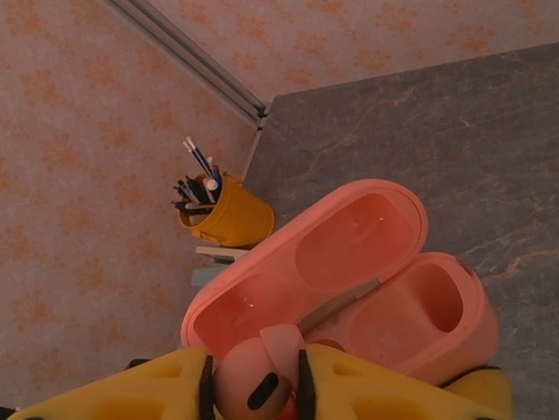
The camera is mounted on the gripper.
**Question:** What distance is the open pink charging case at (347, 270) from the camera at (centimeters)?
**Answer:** 10.3

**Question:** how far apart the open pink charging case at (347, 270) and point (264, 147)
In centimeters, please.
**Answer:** 71.8

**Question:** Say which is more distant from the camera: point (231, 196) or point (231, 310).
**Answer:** point (231, 196)

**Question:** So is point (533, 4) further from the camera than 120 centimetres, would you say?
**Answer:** no

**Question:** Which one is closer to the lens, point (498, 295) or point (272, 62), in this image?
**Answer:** point (498, 295)

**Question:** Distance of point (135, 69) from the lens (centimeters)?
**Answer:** 72.8

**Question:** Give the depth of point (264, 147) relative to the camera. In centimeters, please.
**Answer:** 80.9

